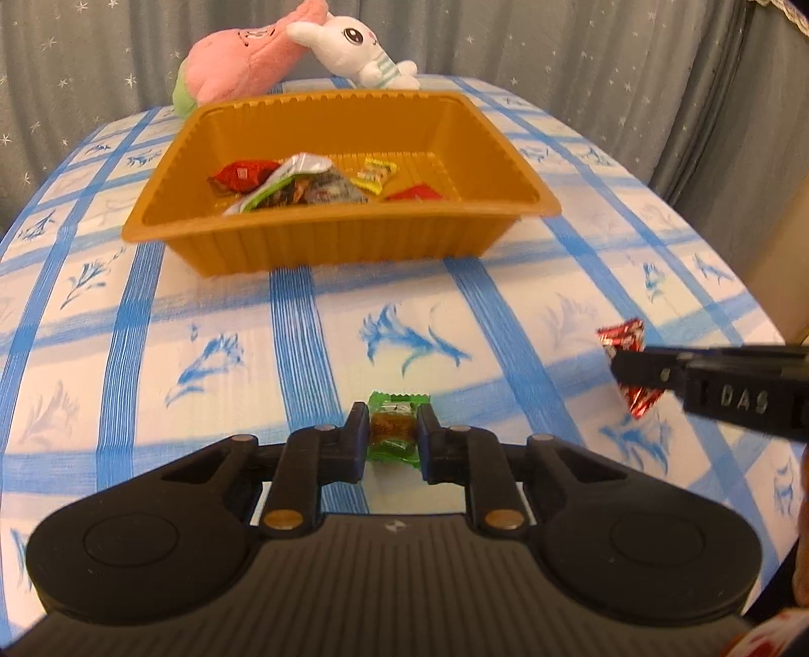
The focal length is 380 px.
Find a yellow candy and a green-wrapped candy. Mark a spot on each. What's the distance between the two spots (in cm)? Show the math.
Yellow candy: pixel (375, 174), depth: about 31.0 cm
Green-wrapped candy: pixel (394, 427), depth: about 13.9 cm
Gap across the image: about 16.7 cm
Depth gap = 31.0 - 13.9 = 17.1 cm
Total distance = sqrt(gap across the image^2 + depth gap^2) = sqrt(16.7^2 + 17.1^2) = 23.9 cm
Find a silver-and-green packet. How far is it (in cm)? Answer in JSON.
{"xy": [296, 187], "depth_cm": 26.3}
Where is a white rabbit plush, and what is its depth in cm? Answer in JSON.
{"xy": [353, 43], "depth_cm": 37.1}
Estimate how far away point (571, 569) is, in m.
0.04
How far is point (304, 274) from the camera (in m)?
0.25
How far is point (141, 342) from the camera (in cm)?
19.8
